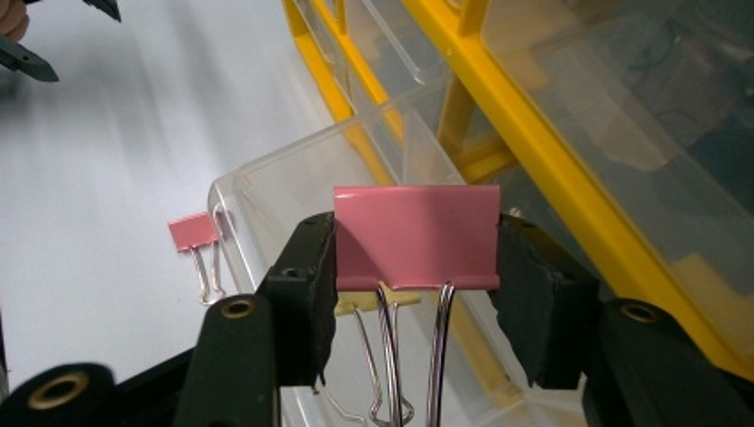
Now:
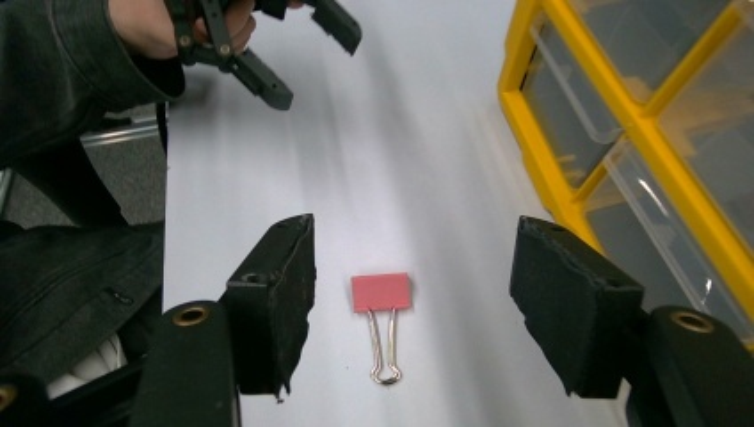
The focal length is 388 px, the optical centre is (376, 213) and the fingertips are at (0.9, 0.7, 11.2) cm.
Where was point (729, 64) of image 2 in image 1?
out of view
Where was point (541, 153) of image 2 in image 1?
[326, 84]
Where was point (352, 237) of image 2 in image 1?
[175, 190]
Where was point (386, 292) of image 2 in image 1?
[201, 229]
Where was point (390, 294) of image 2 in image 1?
[205, 230]
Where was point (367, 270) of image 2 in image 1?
[187, 215]
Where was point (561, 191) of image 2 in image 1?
[342, 112]
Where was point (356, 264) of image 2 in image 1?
[180, 212]
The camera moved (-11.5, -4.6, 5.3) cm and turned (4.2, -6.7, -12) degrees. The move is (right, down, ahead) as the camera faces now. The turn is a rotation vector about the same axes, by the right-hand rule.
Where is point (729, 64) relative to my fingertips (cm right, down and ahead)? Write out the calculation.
In image 1: out of view, so can't triangulate
Estimated depth ≈ 16.4 cm
Right of the camera = (x - centre x) · depth / focal length = (729 - 376) · 16.4 / 388 = 14.9 cm
Down from the camera = (y - centre y) · depth / focal length = (64 - 213) · 16.4 / 388 = -6.3 cm
From the fingertips = (right, down, depth) - fingertips = (14.9, -6.3, 16.4) - (0.9, 0.7, 11.2) = (14.0, -7.0, 5.2) cm
Would the fingertips close on that exact spot? no
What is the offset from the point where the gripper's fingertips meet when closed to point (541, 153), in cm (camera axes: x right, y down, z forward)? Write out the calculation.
In image 1: (326, 84)
Lens distortion: small
Corrected for the turn = (326, 84) rotated by (-4.2, 6.7, 12) degrees = (396, 113)
Parallax in x = 396 - 541 = -145 px
Pixels from centre = 396 - 376 = 20 px
Depth = (focal length · move right - pixels from centre · move ahead) / parallax = (388 · (-11.5) - 20 · 5.3) / (-145) = (-4462 - 106) / (-145) = -4568 / (-145) = 31.5 cm
Right of the camera = (x - centre x) · depth / focal length = (541 - 376) · 31.5 / 388 = 13.4 cm
Down from the camera = (y - centre y) · depth / focal length = (153 - 213) · 31.5 / 388 = -4.9 cm
From the fingertips = (right, down, depth) - fingertips = (13.4, -4.9, 31.5) - (0.9, 0.7, 11.2) = (12.5, -5.6, 20.3) cm
Would the fingertips close on that exact spot? no
